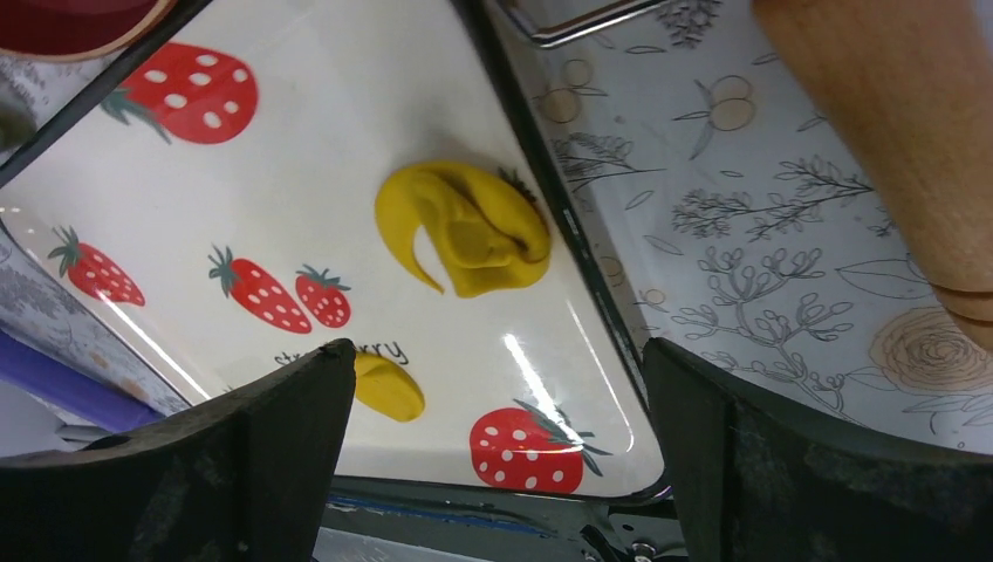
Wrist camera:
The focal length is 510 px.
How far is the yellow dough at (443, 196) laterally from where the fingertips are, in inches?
Just about 0.7 in left.

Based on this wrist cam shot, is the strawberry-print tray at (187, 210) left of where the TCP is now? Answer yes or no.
Yes

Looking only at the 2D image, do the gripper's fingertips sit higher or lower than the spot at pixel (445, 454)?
In the 2D image, the gripper's fingertips appear higher than the spot at pixel (445, 454).

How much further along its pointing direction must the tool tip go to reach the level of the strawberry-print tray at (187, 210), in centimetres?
10.7 cm forward.

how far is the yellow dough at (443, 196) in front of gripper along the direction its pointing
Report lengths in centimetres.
Still 4.5 cm.

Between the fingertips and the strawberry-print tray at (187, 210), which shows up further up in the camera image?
The strawberry-print tray at (187, 210) is further up in the camera image.

